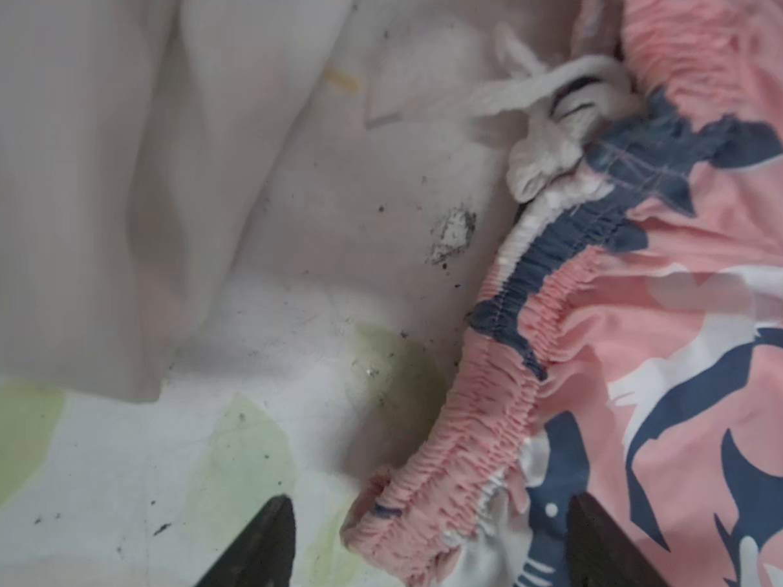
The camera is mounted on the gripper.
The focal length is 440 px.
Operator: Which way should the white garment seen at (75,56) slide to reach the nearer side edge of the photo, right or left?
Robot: left
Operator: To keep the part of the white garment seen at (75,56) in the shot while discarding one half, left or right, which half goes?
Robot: right
